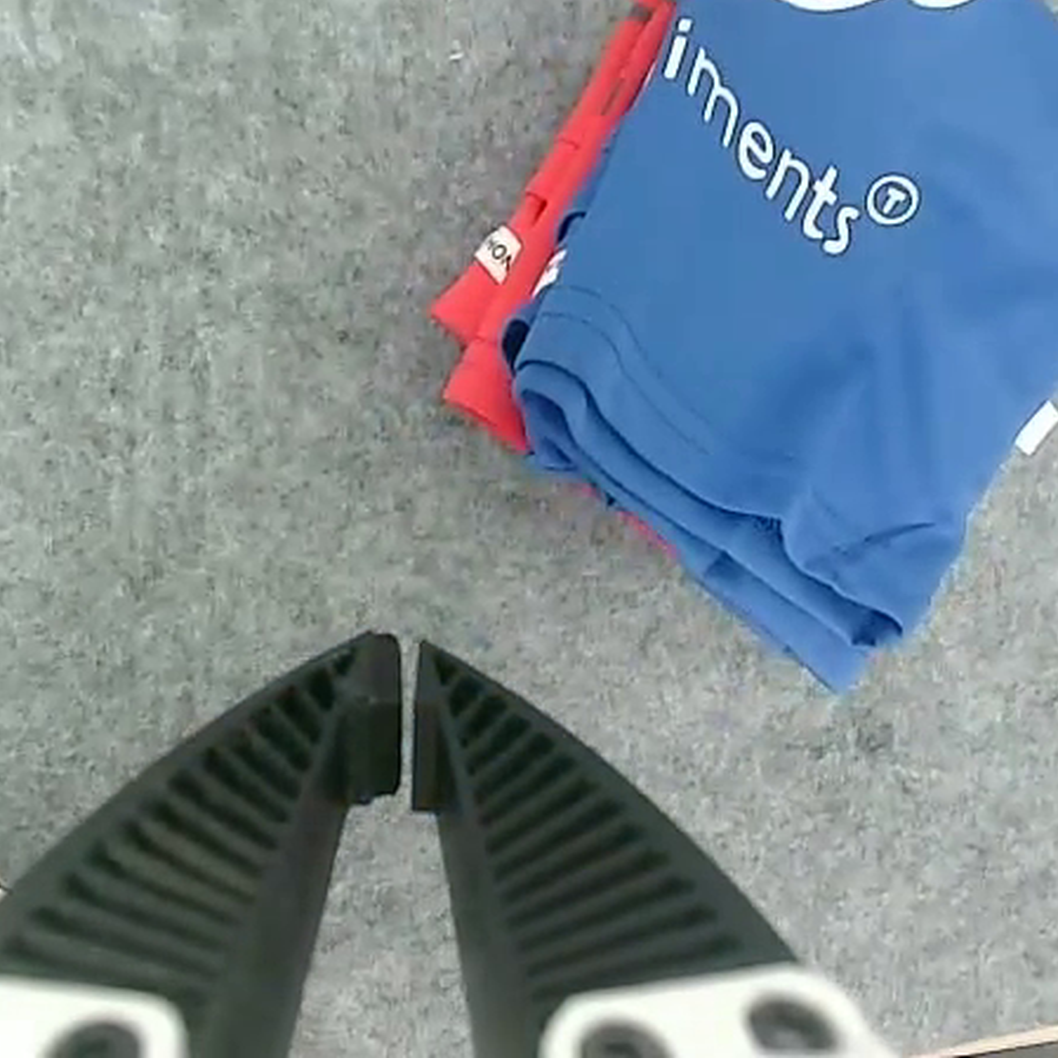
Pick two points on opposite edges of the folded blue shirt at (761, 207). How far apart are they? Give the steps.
Physical span ≈ 14.4 cm
Opposite edges: (587, 85), (1046, 407)
Span in pixels = √((1046 − 587)² + (407 − 85)²) = 561 px
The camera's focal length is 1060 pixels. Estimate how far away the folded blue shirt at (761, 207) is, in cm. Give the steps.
Distance = focal length × physical span ÷ span in pixels = 1060 × 14.4 ÷ 561 = 27.2 cm
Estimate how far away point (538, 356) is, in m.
0.221
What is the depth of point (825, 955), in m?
0.320
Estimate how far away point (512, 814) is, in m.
0.102
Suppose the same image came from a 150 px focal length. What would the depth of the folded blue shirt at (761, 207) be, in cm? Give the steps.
Distance = focal length × physical span ÷ span in pixels = 150 × 14.4 ÷ 561 = 3.9 cm
